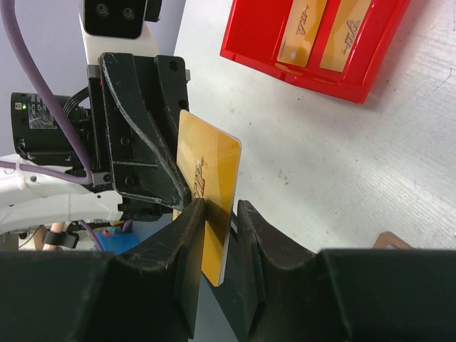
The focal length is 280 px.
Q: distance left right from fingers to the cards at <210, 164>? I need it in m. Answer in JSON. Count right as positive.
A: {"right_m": -0.005}
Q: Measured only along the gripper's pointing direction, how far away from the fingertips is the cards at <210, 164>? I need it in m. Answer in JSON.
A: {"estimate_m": 0.009}
